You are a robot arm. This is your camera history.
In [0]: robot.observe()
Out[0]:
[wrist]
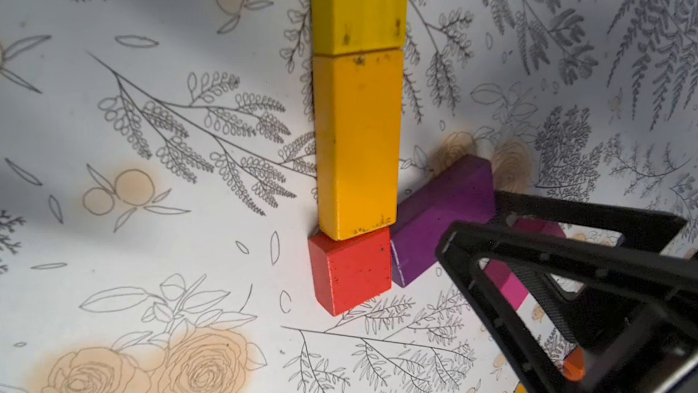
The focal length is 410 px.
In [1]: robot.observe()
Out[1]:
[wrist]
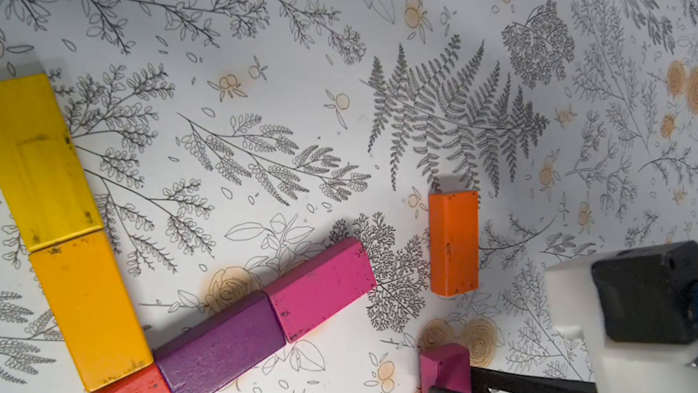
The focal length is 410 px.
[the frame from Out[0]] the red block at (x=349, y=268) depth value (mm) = 160
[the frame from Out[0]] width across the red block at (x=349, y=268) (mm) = 33
